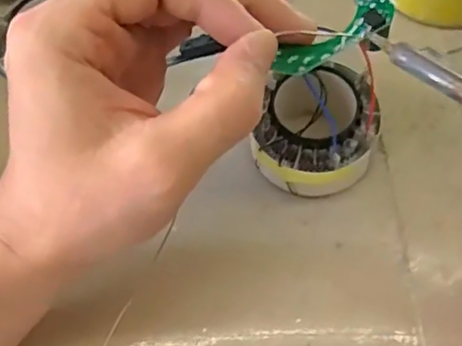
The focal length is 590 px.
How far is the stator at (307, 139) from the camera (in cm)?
29.7
